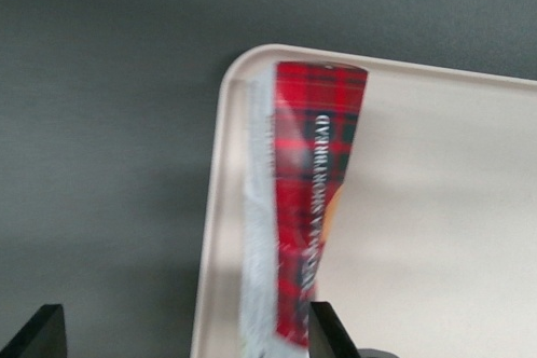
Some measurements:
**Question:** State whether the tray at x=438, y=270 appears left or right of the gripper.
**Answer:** Right

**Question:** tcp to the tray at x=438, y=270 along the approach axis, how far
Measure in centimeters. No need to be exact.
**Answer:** ~13 centimeters

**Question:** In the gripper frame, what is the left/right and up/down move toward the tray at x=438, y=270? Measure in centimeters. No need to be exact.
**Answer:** 18 centimeters to the right, 4 centimeters down

